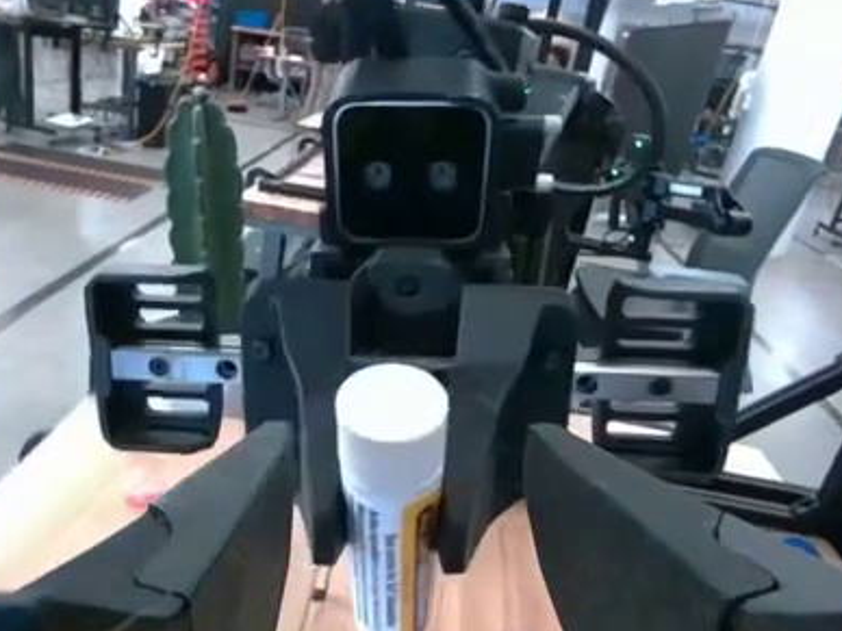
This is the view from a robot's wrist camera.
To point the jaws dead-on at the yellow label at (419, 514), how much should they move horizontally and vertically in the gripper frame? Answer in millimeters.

The sideways and vertical offset from the gripper's axis to the yellow label at (419, 514) is 2 mm right and 22 mm down.

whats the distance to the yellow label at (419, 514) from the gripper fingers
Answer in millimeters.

The fingertips are 28 mm from the yellow label at (419, 514).

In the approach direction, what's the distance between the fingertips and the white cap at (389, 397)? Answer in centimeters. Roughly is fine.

Around 2 cm forward.

